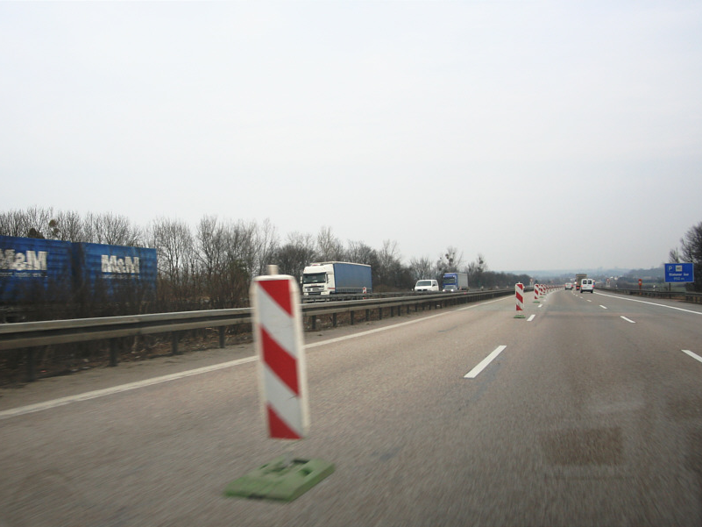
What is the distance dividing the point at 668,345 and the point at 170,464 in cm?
1056

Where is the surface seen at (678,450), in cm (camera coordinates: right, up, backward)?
(269, -154, -411)

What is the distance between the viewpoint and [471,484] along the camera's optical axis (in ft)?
11.3

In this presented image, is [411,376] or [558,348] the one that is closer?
[411,376]

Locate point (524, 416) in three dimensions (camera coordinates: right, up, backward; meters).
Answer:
(1.78, -1.58, -5.15)

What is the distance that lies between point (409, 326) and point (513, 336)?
4200 mm

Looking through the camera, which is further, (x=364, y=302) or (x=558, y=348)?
(x=364, y=302)

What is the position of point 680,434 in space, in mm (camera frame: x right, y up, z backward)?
(2982, -1547, -4520)

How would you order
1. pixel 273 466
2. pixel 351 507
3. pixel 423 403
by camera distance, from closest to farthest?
pixel 351 507
pixel 273 466
pixel 423 403

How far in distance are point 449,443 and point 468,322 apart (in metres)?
13.9

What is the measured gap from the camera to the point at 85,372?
817cm

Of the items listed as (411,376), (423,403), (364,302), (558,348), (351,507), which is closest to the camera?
(351,507)

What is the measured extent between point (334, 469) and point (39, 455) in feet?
8.10

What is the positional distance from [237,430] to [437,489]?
222 centimetres

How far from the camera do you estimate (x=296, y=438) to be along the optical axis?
363 centimetres

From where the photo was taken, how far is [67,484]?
11.7ft

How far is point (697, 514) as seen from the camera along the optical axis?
3.00m

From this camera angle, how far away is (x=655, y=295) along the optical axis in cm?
4891

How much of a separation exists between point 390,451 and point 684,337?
11099 mm

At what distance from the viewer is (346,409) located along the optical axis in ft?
18.2

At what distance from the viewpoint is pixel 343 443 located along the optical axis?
436 centimetres

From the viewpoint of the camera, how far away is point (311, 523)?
2.93 metres

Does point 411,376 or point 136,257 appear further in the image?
point 136,257
